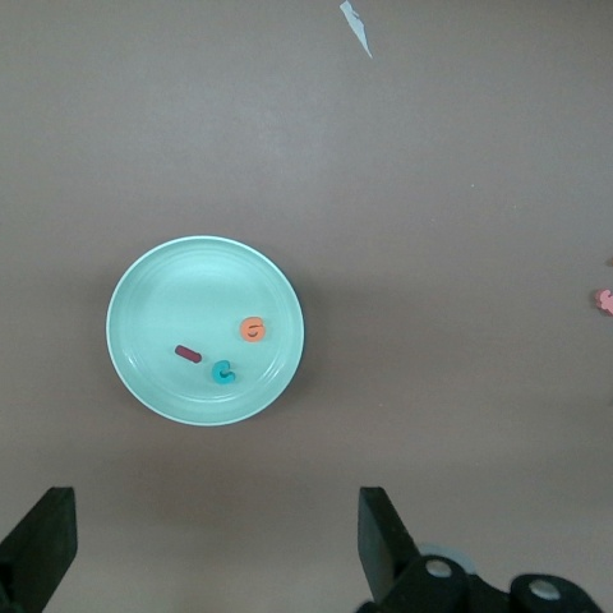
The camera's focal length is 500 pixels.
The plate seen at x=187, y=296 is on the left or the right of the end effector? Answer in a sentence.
From the hand's current position, the plate seen at x=187, y=296 is to the left.
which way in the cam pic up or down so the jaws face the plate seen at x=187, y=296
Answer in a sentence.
To point straight at the plate seen at x=187, y=296, the robot's hand shifts in its camera picture up.
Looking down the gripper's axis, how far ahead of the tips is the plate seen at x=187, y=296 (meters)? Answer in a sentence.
Measured along the approach axis, the fingertips are short of the plate seen at x=187, y=296 by 0.350 m.
